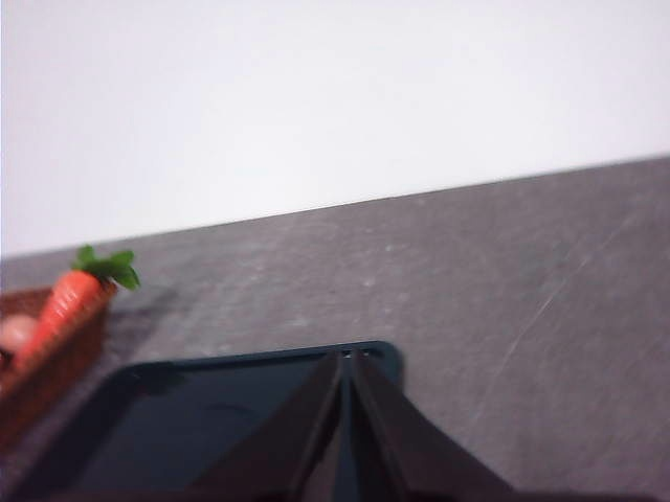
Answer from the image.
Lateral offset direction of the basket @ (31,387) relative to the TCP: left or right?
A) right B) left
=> B) left
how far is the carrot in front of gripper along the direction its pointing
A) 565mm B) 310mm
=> B) 310mm
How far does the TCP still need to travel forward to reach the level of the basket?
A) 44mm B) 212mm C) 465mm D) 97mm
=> B) 212mm
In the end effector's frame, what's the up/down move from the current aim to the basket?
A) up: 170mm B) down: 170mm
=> B) down: 170mm
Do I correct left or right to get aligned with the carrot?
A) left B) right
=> A) left
